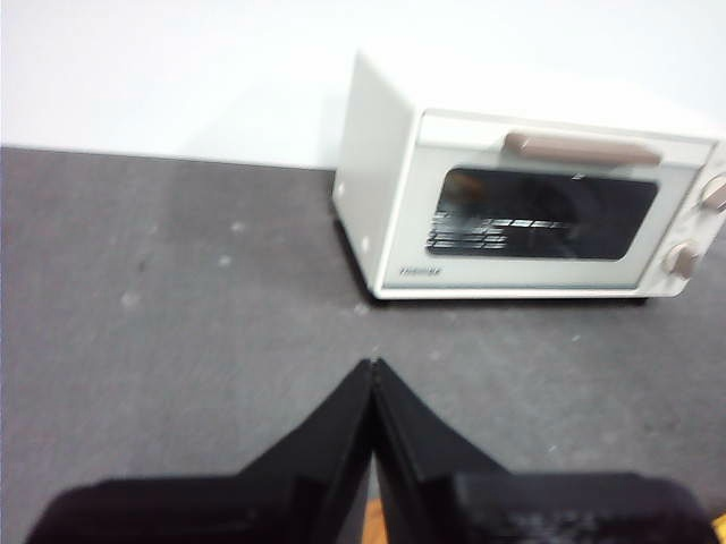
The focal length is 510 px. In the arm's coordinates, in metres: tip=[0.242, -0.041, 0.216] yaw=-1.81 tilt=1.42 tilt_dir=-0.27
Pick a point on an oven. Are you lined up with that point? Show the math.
Oven: pixel (533, 209)
Going straight down, the gripper lands: below the image
Offset right in the image ≈ 0.159 m
Offset up in the image ≈ 0.339 m
Image right, in the arm's axes = (cos(yaw), sin(yaw)) = (cos(-1.81), sin(-1.81)) = (-0.237, -0.972)
Image up, in the arm's axes = (-sin(yaw), cos(yaw)) = (0.972, -0.237)
Move = offset right * image right + offset up * image up = 0.159 * (-0.237, -0.972) + 0.339 * (0.972, -0.237) = (0.292, -0.235) m
Target = tip + move = (0.242, -0.041) + (0.292, -0.235) = (0.534, -0.276) m
Distance to move = sqrt(0.292^2 + (-0.235)^2) = 0.375 m
Lined up (within 0.02 m)? 0.375 >= 0.02, so no
